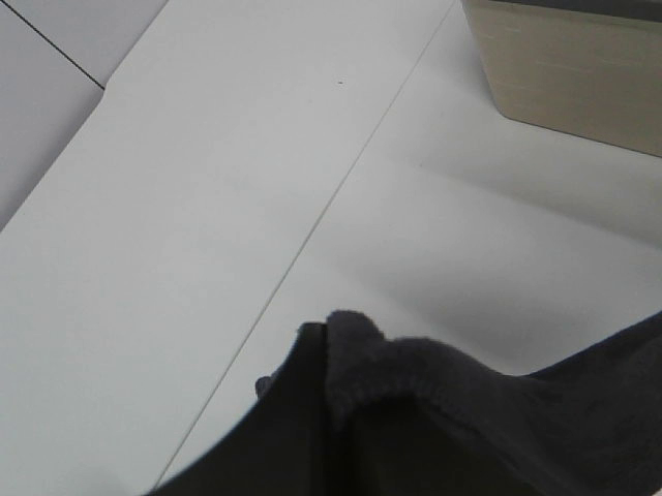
1. How far would I have to move to get from the spot at (x=543, y=100) to the spot at (x=139, y=185) in a straight line (inches)?
23.7
2. Can you tell how far the spot at (x=164, y=376) is from the camera (inches)?
25.1
3. What distance separates the spot at (x=124, y=326) from the camera (inches)?
27.6
